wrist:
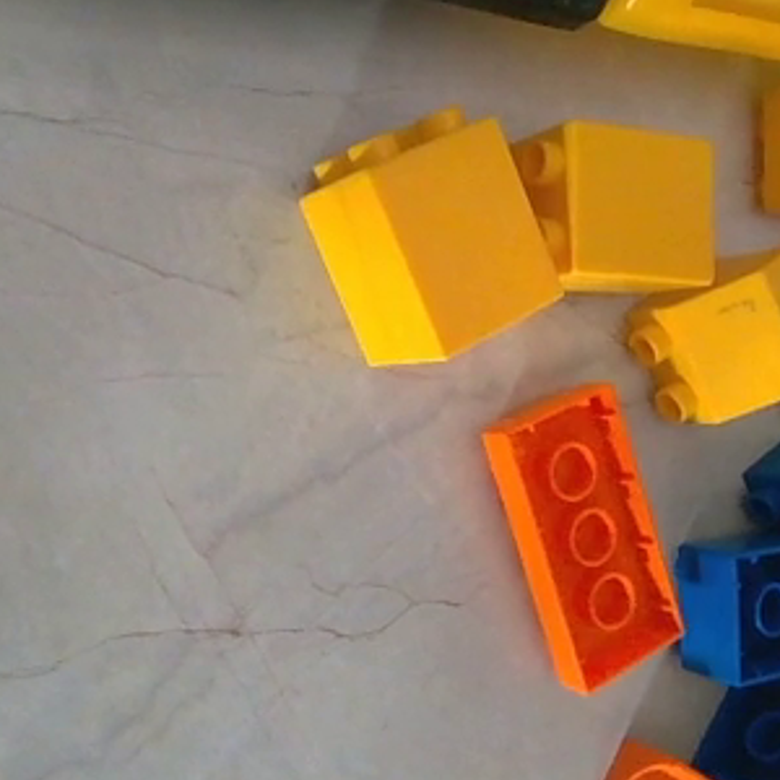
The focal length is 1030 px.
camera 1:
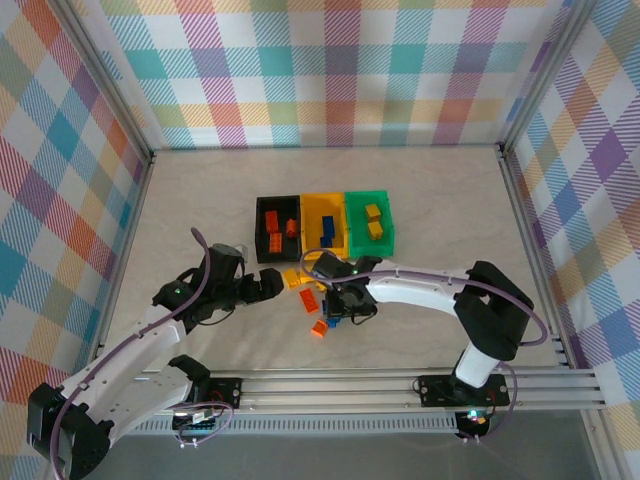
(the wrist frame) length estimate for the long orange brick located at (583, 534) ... 0.065 m
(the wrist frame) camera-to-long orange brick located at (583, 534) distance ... 0.234 m
